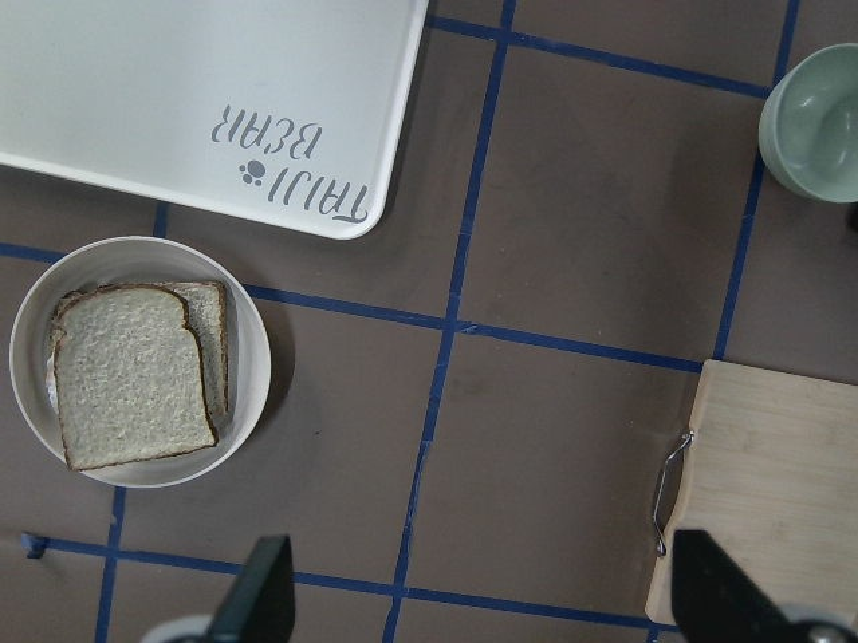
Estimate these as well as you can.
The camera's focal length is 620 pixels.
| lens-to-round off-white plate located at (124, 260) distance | 19.2 inches. |
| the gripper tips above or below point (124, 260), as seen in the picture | Below. |
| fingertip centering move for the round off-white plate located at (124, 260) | Left: 10.0 inches, then up: 2.7 inches. |
